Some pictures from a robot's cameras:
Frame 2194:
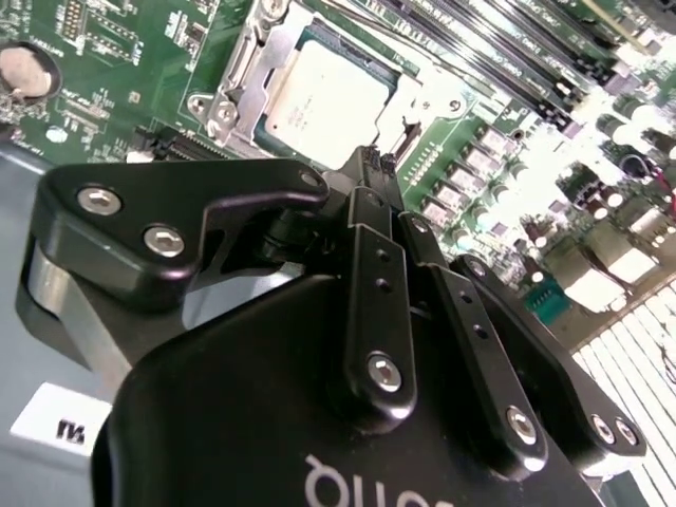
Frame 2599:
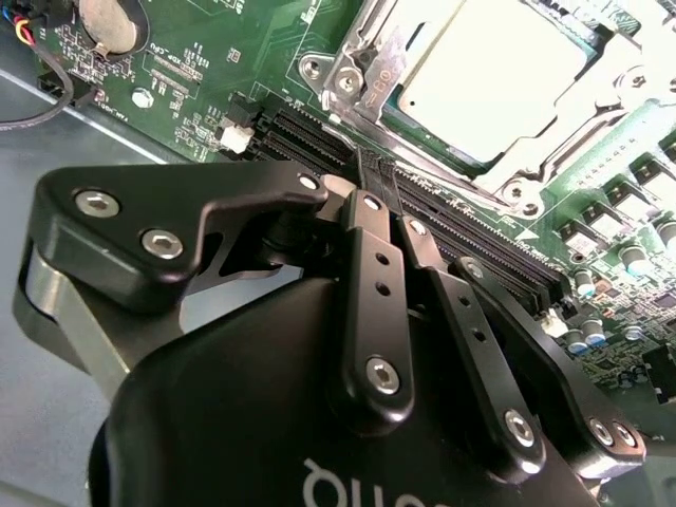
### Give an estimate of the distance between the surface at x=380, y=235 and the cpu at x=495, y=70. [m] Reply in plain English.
The 3D distance between the surface at x=380, y=235 and the cpu at x=495, y=70 comes to 0.061 metres.

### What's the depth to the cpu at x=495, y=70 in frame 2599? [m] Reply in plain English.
Measured from the camera, the cpu at x=495, y=70 in frame 2599 is 0.122 metres away.

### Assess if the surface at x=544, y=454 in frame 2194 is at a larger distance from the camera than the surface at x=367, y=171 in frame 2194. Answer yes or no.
no

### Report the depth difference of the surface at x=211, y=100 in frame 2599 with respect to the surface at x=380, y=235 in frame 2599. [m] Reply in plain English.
The distance from the camera to the surface at x=211, y=100 in frame 2599 exceeds that to the surface at x=380, y=235 in frame 2599 by 0.044 metres.

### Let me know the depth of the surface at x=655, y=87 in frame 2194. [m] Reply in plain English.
In camera coordinates, the surface at x=655, y=87 in frame 2194 has a depth of 0.171 metres.

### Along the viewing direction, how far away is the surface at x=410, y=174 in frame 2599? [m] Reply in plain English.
From where the picture was taken, the surface at x=410, y=174 in frame 2599 is about 0.159 metres away.

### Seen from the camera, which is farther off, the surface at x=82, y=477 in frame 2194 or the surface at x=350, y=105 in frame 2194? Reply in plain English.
Between the surface at x=350, y=105 in frame 2194 and the surface at x=82, y=477 in frame 2194, the one that lies farther from the camera is the surface at x=350, y=105 in frame 2194.

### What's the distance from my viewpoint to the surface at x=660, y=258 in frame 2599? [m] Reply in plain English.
The range from the camera to the surface at x=660, y=258 in frame 2599 is 0.161 metres.

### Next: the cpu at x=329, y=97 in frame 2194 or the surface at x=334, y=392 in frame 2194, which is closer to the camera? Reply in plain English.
Looking at the cpu at x=329, y=97 in frame 2194 and the surface at x=334, y=392 in frame 2194, the camera sits closer to the surface at x=334, y=392 in frame 2194.

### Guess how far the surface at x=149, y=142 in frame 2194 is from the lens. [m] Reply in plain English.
From the lens, the surface at x=149, y=142 in frame 2194 is about 0.174 metres away.

